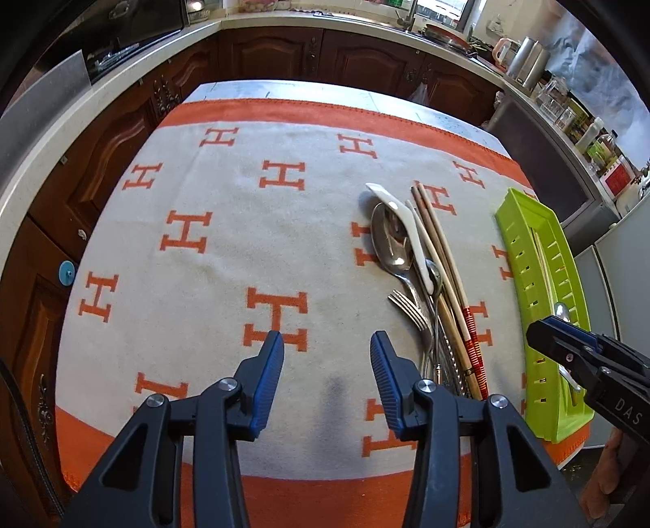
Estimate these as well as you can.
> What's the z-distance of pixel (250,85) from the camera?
Roughly 350 millimeters.
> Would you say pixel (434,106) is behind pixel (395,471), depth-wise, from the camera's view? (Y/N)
Y
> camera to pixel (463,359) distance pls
The camera is 175 millimeters from pixel (463,359).
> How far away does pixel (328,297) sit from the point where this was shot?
I'd say 194 millimeters.
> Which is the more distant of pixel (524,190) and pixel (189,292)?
Pixel (524,190), I'd say.
